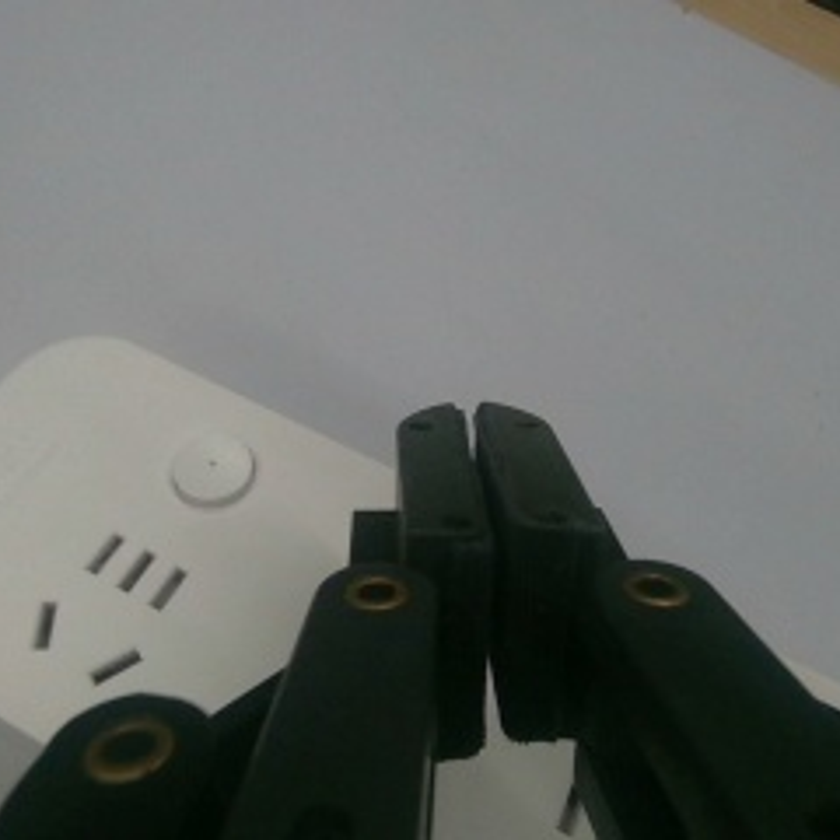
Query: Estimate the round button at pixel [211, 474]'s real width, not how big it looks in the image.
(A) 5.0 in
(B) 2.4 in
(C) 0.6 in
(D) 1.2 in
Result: (C)
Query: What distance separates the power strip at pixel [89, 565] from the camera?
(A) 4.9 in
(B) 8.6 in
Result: (A)
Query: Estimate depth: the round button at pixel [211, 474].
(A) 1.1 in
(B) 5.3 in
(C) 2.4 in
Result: (B)
